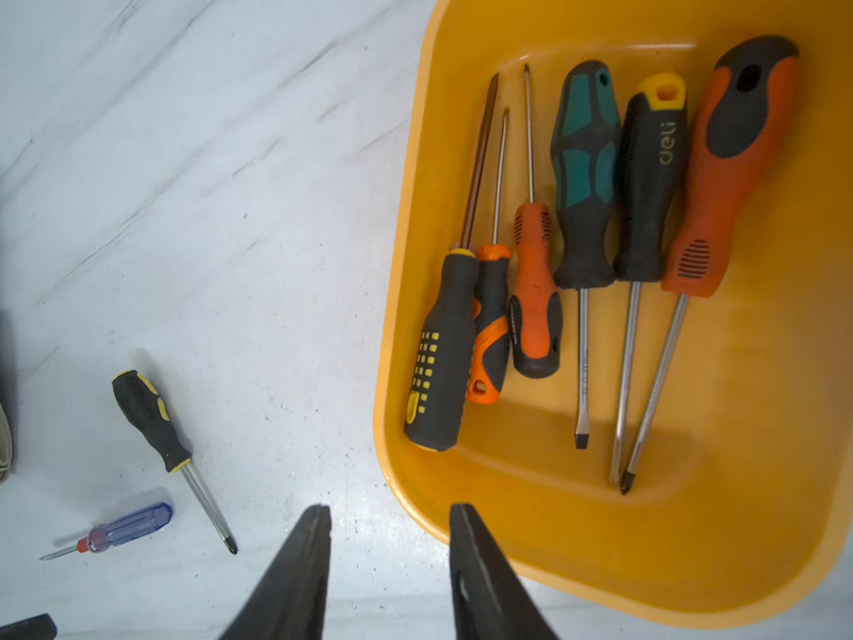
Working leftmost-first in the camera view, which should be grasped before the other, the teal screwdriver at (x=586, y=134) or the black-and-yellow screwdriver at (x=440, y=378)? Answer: the black-and-yellow screwdriver
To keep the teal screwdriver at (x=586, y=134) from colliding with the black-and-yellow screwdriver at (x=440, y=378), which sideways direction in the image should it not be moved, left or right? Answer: left
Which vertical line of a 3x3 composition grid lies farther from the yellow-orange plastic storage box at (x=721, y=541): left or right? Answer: left
